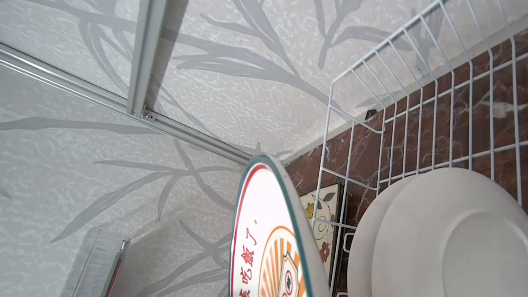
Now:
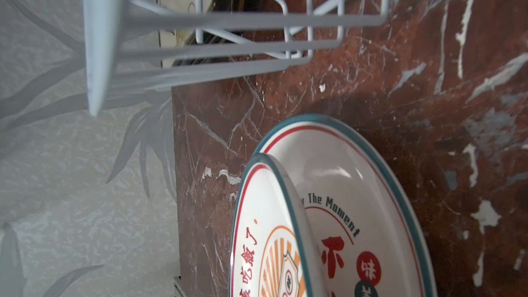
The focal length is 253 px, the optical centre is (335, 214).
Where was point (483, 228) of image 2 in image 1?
out of view
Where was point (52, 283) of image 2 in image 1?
out of view
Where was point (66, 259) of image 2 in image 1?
out of view
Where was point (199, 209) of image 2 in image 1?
out of view
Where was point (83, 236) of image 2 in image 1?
out of view
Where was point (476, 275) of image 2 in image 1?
out of view
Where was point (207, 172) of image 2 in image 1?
out of view
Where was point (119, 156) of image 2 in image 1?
out of view
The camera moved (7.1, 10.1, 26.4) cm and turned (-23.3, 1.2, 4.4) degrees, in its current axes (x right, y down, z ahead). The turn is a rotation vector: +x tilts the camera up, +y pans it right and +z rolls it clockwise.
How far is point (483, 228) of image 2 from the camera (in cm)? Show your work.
Same point in image 1: out of view, so can't triangulate
Depth by eye: about 10.4 cm
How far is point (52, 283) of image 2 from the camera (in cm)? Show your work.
Same point in image 1: out of view, so can't triangulate
Depth by eye: about 47.9 cm
